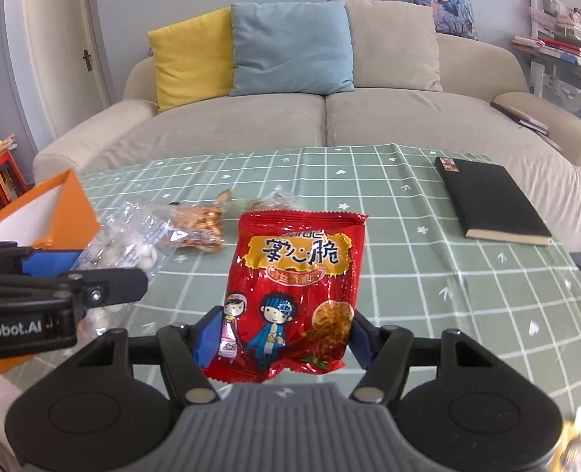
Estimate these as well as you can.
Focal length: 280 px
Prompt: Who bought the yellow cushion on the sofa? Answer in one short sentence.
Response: The photo can't tell me who bought the yellow cushion.

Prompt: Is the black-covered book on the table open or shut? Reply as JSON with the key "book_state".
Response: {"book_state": "shut"}

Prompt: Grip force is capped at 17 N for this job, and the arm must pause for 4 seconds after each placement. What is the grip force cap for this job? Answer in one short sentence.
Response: The grip force is capped at 17 N.

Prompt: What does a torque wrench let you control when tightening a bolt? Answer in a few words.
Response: How much turning force is applied

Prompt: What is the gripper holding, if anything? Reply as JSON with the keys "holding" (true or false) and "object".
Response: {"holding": true, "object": "red packet with cartoon figures on it"}

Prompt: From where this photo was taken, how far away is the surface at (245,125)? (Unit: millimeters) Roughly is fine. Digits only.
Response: 664

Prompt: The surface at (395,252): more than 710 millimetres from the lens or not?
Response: no

